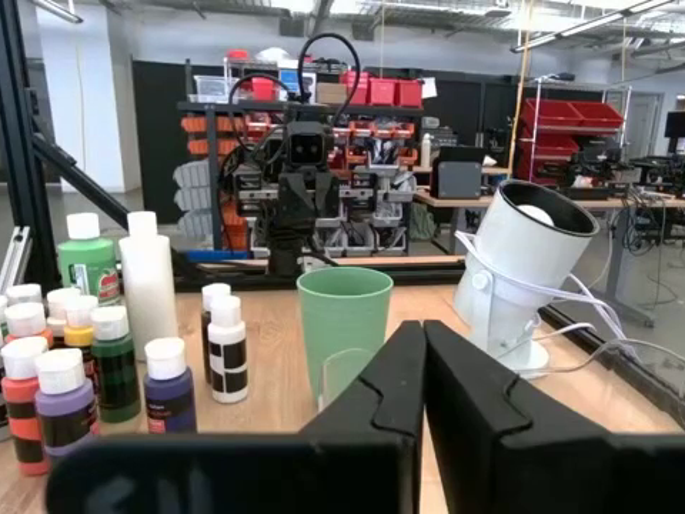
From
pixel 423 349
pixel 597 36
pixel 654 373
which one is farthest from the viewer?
pixel 597 36

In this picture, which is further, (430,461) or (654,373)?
(654,373)

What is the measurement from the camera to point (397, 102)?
222.5 cm

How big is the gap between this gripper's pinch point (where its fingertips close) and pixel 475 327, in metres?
0.41

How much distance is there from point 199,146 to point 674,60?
16.523ft

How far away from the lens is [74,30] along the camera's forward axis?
159.91 inches

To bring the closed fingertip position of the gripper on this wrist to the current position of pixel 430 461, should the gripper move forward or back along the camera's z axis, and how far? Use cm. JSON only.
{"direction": "forward", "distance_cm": 26.2}

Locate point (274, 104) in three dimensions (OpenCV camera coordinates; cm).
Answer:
(-31.2, -71.0, 220.8)

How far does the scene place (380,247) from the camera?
2.38m

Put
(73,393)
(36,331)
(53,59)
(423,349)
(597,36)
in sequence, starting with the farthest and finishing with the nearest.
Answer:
(597,36) → (53,59) → (36,331) → (73,393) → (423,349)

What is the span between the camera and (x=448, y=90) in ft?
14.33

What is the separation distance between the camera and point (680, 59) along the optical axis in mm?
4689

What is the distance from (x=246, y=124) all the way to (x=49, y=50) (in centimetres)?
276.2

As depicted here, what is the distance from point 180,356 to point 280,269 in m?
0.42

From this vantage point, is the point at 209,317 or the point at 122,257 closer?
the point at 209,317

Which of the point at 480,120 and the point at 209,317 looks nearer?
the point at 209,317

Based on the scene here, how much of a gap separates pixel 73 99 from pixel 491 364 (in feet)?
15.32

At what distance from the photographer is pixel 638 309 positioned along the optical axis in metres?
2.74

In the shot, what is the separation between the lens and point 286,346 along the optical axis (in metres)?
0.57

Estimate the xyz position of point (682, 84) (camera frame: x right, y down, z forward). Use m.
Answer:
(3.618, -1.831, 4.677)

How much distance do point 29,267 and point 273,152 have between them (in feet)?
1.26

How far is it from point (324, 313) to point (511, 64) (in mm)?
5100

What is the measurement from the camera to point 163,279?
0.51 m

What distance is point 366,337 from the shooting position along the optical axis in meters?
0.40

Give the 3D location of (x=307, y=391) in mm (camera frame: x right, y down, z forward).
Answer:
(-34, 136, 472)

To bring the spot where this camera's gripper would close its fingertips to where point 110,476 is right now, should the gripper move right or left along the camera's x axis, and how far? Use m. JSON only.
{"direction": "left", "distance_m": 0.037}

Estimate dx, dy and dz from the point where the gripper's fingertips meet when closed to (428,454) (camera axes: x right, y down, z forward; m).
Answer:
(0.053, 0.144, 0.270)
